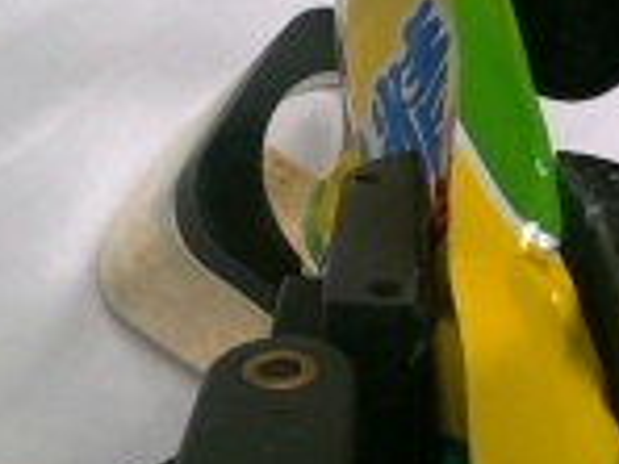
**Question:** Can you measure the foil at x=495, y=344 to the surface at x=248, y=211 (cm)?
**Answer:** Roughly 12.0 cm in a straight line.

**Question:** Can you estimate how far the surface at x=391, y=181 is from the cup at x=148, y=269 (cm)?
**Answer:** Around 14.4 cm.

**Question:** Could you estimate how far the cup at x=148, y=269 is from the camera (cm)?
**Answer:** About 23.6 cm.

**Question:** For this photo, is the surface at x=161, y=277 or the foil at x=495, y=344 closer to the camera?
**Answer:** Going with the foil at x=495, y=344.

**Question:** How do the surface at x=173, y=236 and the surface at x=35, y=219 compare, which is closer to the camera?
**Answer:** That's the surface at x=173, y=236.

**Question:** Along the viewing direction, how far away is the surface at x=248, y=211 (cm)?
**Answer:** 19.6 cm from the camera.

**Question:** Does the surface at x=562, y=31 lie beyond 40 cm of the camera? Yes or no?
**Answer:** No

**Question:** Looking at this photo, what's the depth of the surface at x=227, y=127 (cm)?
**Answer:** The depth is 20.1 cm.

